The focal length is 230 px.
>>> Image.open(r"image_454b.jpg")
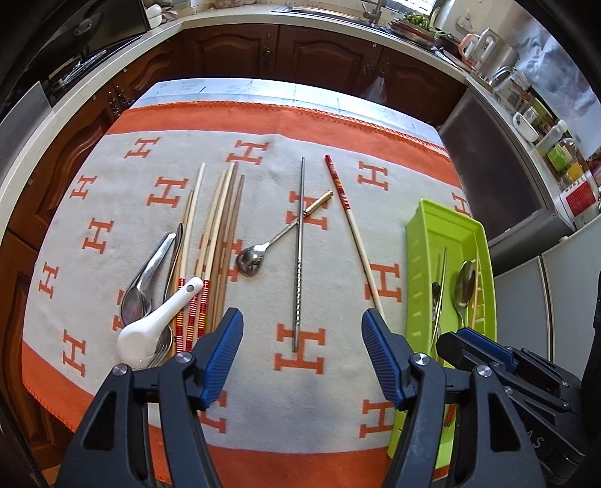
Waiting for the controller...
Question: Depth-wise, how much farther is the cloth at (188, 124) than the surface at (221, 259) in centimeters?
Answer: 6.9 centimetres

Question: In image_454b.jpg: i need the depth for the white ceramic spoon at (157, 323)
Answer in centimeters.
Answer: 17.2 centimetres

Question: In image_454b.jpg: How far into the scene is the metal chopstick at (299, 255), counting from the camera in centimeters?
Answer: 23.2 centimetres

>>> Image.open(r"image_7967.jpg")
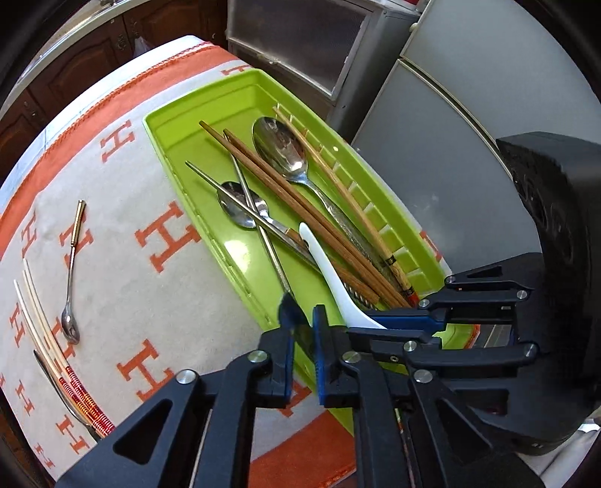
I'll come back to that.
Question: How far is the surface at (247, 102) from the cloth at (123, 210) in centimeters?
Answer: 16.0 centimetres

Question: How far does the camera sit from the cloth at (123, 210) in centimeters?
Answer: 16.1 centimetres

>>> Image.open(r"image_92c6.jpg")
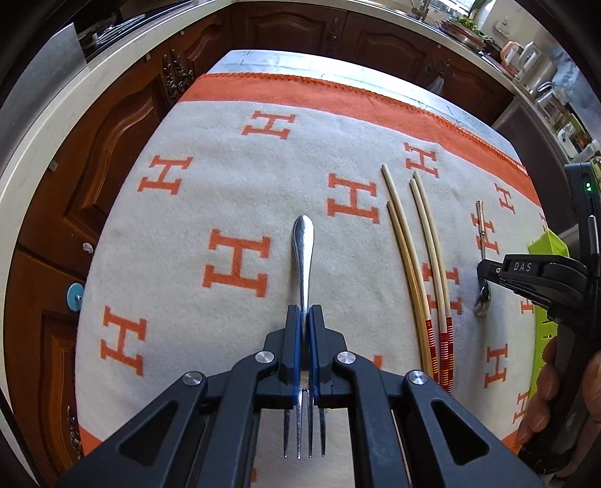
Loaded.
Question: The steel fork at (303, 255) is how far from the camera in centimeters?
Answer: 15.4 centimetres

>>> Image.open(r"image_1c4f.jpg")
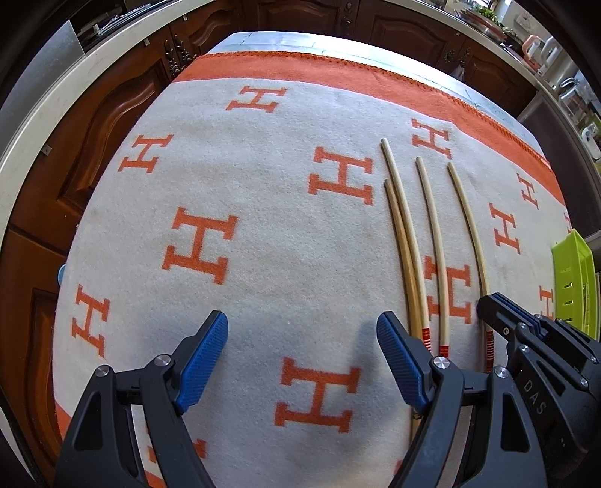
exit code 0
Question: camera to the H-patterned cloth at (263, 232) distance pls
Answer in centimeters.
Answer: 14.3 centimetres

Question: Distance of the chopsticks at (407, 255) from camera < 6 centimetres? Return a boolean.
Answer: false

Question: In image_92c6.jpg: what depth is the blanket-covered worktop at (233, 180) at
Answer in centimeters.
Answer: 18.4 centimetres

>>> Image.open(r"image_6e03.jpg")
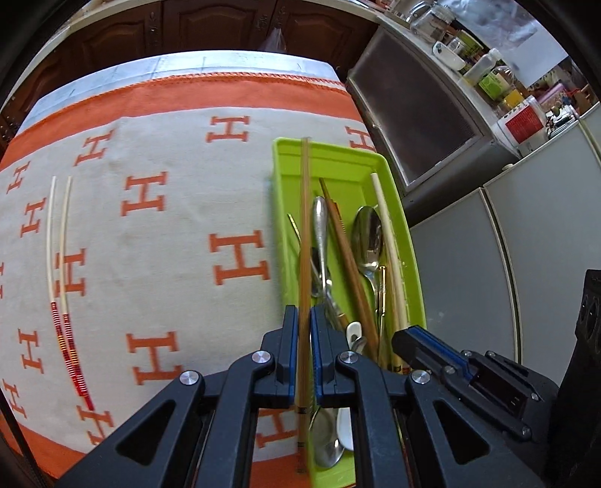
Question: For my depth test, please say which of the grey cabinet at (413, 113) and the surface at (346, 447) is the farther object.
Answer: the grey cabinet at (413, 113)

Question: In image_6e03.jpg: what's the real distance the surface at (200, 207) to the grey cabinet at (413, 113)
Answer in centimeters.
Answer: 64.0 centimetres

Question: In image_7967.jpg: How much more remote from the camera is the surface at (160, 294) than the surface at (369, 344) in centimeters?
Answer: 3.3 centimetres

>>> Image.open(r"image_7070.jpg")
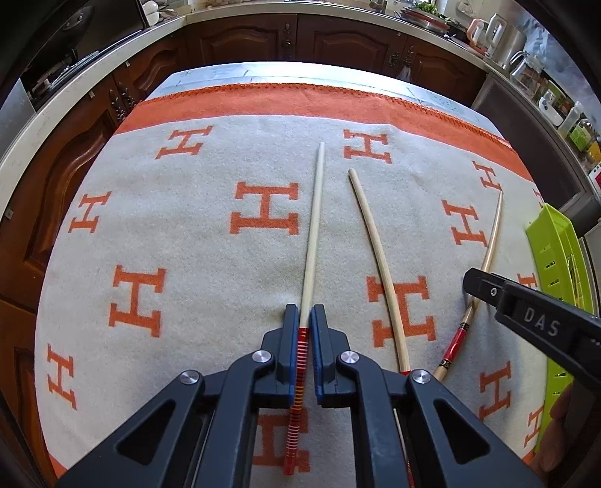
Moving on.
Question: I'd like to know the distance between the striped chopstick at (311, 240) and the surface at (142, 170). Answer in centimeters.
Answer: 16.8 centimetres

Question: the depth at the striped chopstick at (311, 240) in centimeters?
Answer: 14.8 centimetres

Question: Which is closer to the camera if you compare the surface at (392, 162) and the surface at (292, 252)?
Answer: the surface at (292, 252)

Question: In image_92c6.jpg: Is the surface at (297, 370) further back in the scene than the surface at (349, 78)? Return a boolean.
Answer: false

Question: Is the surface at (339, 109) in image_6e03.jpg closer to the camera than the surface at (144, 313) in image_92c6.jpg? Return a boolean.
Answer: false

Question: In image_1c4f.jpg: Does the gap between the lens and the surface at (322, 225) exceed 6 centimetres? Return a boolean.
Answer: true

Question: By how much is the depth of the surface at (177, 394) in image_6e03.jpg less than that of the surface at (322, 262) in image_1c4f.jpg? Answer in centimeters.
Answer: 8.2 centimetres

